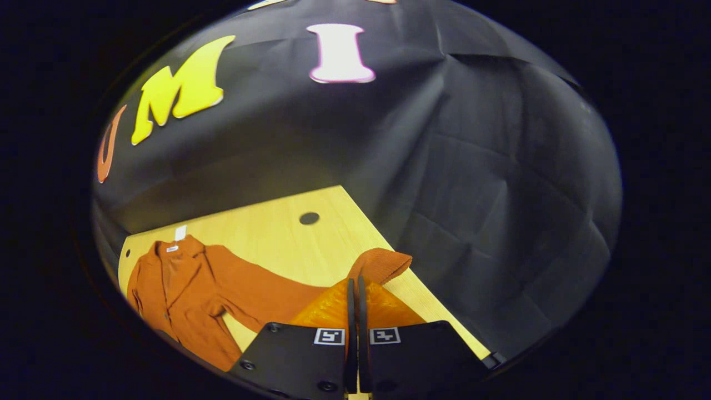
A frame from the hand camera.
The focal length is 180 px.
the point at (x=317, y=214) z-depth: 46.2 cm.
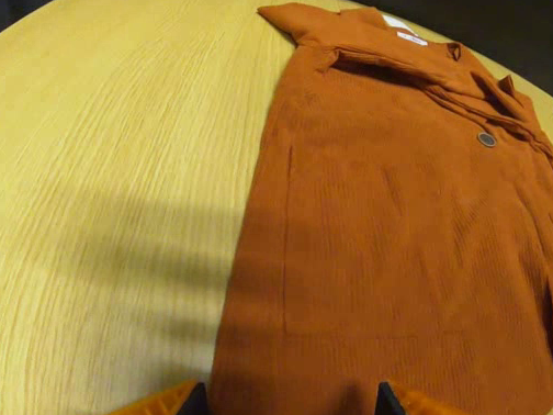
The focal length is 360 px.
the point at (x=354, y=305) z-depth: 18.4 cm.
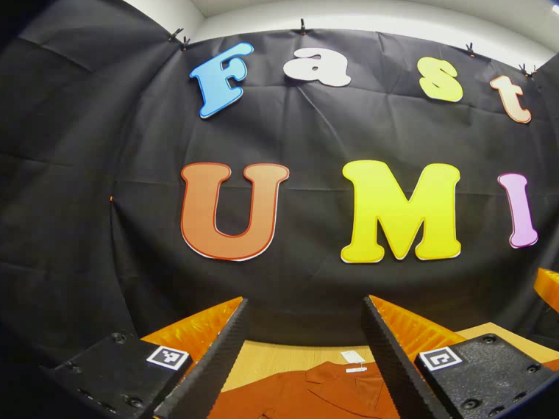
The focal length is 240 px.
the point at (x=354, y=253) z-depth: 60.7 cm.
